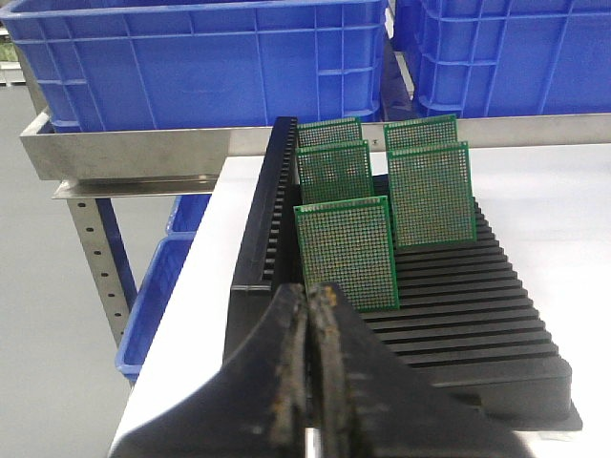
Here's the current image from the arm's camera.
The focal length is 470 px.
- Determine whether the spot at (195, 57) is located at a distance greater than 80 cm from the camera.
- nope
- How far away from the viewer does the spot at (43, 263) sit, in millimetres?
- Roughly 1609 mm.
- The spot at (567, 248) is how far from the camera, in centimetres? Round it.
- I'd say 40 cm.
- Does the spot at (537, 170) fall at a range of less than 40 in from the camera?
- yep
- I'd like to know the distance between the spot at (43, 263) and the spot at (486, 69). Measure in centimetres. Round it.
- Around 158 cm.
